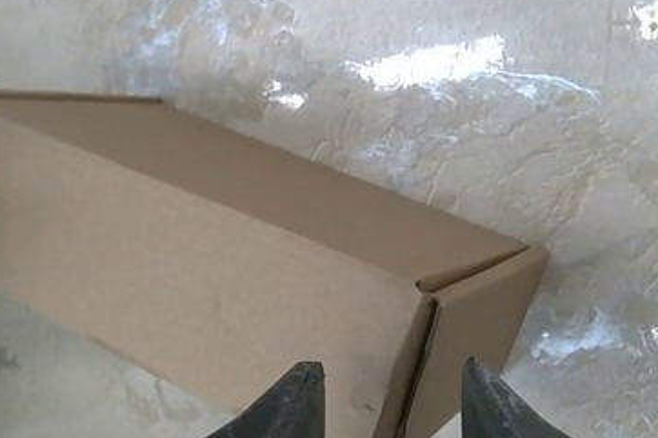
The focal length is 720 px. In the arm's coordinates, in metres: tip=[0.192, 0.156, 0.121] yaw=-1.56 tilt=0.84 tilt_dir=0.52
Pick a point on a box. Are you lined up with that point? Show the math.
Box: pixel (219, 257)
Where the gripper would land, going straight down: (430, 356)
Error right in the image ≈ -0.057 m
Error up in the image ≈ 0.021 m
Image right, in the arm's axes = (cos(yaw), sin(yaw)) = (cos(-1.56), sin(-1.56)) = (0.011, -1.000)
Image up, in the arm's axes = (-sin(yaw), cos(yaw)) = (1.000, 0.011)
Move = error right × image right + error up × image up = -0.057 × (0.011, -1.000) + 0.021 × (1.000, 0.011) = (0.020, 0.057) m
Goal = tip + move = (0.192, 0.156) + (0.020, 0.057) = (0.212, 0.213) m
Distance to move = √(0.020² + 0.057²) = 0.060 m
Lined up (within 0.02 m)? 0.060 ≥ 0.02, so no
